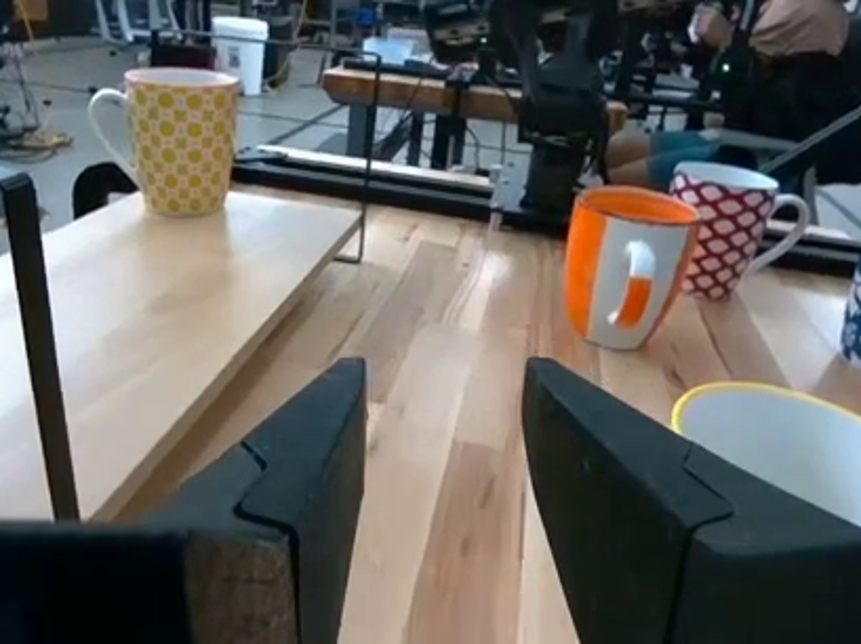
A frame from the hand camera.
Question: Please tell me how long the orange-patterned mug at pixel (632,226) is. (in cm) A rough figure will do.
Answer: 12

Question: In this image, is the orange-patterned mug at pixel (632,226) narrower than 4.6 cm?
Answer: No

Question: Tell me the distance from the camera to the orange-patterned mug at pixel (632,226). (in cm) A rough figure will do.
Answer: 45

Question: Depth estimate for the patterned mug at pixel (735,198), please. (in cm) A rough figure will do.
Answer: 56

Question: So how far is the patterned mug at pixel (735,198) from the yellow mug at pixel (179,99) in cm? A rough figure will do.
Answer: 45

